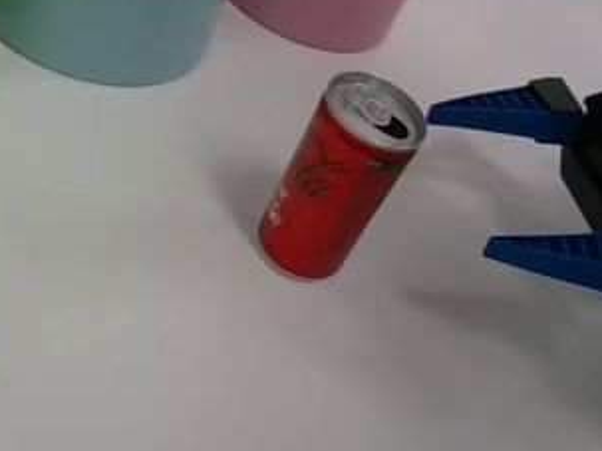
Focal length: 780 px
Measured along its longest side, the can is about 109mm.
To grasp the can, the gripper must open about 48mm.
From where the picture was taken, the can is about 352mm away.
